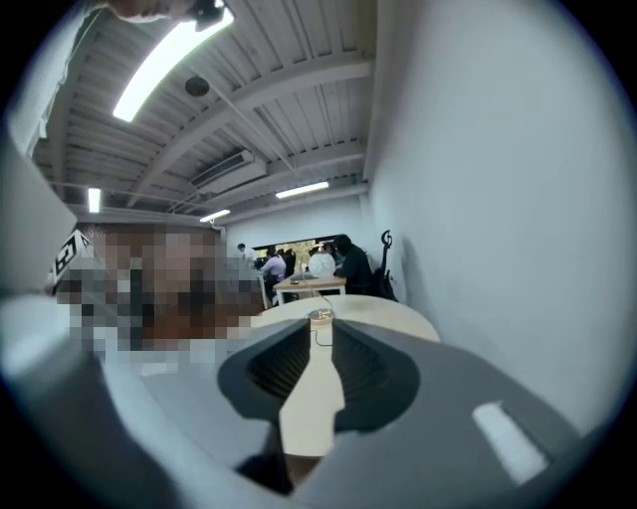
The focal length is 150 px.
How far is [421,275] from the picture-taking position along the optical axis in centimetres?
119.9

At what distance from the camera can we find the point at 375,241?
348.0cm

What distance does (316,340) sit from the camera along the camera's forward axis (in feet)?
1.88

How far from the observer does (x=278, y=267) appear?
113.76 inches

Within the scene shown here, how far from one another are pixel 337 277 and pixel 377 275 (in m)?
0.47

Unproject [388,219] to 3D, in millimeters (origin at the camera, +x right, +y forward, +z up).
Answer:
(1008, 2106, 456)

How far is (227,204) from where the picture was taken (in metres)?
4.32

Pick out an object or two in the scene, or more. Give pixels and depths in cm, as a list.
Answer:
- lamp (320, 263): 68.1 cm

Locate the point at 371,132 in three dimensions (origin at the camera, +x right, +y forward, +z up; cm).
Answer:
(68.6, 167.4, 158.6)

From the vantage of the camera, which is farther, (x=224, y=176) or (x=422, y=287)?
(x=224, y=176)

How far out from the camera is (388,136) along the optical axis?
1340 millimetres

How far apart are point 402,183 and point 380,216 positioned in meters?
1.28

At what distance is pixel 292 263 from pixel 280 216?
7.166ft

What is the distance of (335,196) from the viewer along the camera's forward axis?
3.71 metres

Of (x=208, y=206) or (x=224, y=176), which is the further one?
(x=208, y=206)

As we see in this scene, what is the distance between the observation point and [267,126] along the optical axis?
1761 mm

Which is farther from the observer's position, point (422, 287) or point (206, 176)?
point (206, 176)

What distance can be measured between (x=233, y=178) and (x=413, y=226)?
3.02m
